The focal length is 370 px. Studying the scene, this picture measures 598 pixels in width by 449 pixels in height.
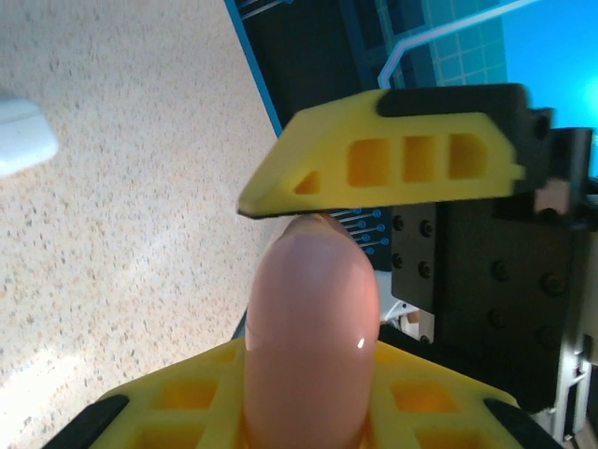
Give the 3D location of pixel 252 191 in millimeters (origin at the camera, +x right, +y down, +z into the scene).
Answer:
(-11, -7, 84)

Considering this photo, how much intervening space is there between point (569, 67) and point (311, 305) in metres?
0.74

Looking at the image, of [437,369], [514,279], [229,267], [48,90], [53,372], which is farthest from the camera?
[229,267]

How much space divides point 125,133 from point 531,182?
344 mm

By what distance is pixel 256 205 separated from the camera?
0.259 feet

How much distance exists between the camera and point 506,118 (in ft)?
0.27

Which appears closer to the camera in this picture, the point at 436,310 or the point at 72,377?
the point at 436,310

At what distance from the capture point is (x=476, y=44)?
0.60 metres

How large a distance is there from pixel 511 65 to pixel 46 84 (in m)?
0.66

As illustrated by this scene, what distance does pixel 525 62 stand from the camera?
1.949 feet

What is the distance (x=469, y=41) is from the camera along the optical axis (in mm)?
597

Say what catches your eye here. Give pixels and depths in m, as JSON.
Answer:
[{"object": "salmon-pink charging case", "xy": [310, 319], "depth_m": 0.050}]

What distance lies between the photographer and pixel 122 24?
1.196ft

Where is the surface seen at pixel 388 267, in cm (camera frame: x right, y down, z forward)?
(20.2, 9.9, 82.2)

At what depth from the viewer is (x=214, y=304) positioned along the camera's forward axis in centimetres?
41.5

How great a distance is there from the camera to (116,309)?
0.969 ft

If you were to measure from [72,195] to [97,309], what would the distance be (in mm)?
90

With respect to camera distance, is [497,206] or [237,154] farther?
[237,154]
